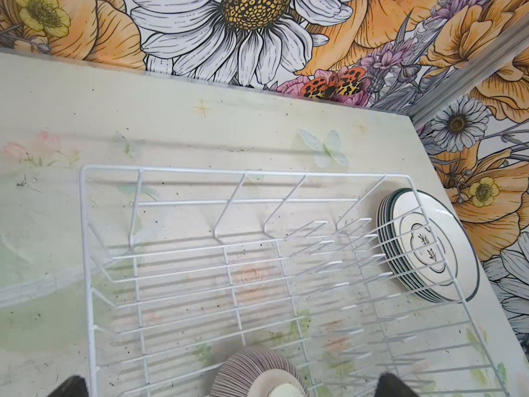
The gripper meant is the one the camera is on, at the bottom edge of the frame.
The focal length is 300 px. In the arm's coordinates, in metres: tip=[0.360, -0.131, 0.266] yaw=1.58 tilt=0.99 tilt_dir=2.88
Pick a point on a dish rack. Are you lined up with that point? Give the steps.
Dish rack: at (227, 260)
Spot straight below the gripper: (140, 391)
Gap right in the picture ~ 0.096 m
Gap up in the picture ~ 0.146 m
Picture right, in the arm's axes = (cos(yaw), sin(yaw)) = (cos(1.58), sin(1.58)) = (-0.009, 1.000)
Picture up, in the arm's axes = (-sin(yaw), cos(yaw)) = (-1.000, -0.009)
Move = gap right * picture right + gap up * picture up = 0.096 * (-0.009, 1.000) + 0.146 * (-1.000, -0.009) = (-0.147, 0.095) m
Goal = tip + move = (0.360, -0.131) + (-0.147, 0.095) = (0.213, -0.036) m
Length of the move = sqrt((-0.147)**2 + 0.095**2) = 0.175 m
Lined up (within 0.02 m)? 0.175 >= 0.02, so no
